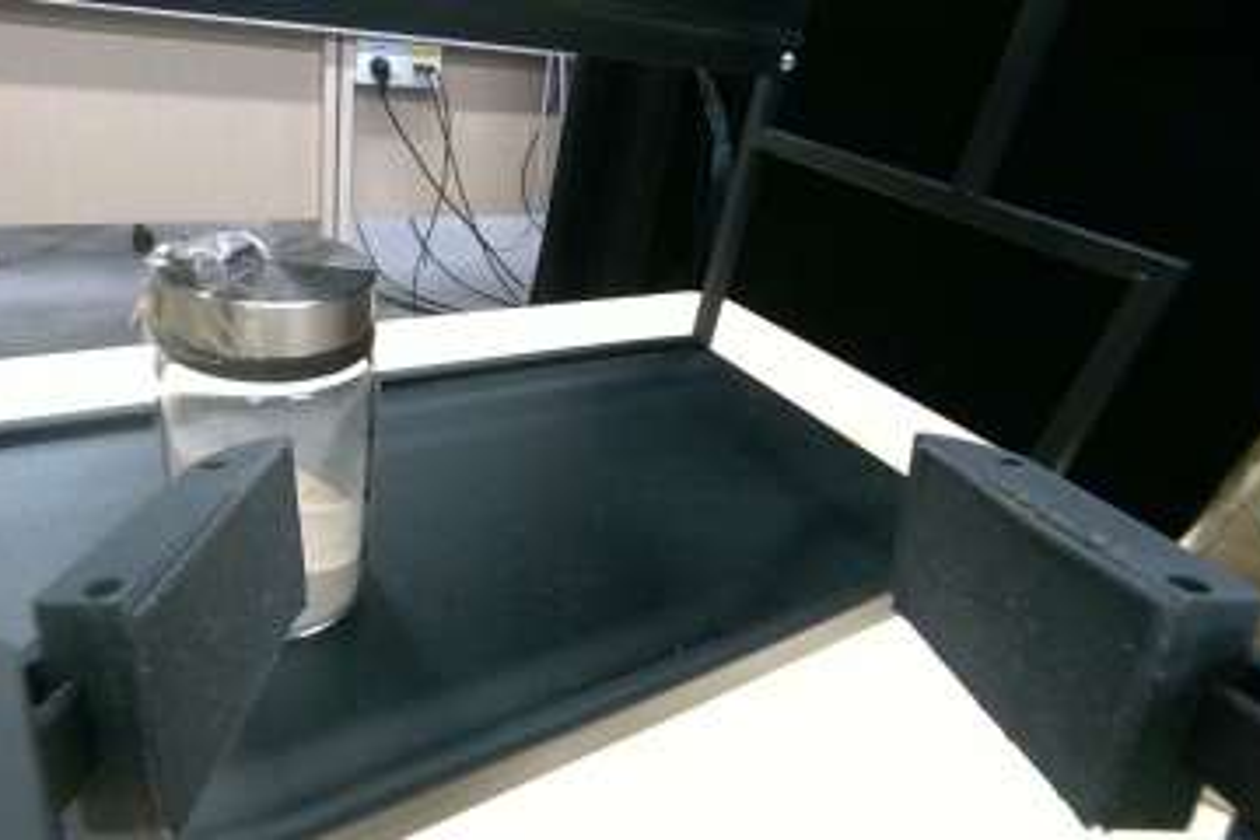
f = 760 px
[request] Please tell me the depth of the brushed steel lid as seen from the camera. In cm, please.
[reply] It's 17.0 cm away.
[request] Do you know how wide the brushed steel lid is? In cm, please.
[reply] I'd put it at 5.3 cm.
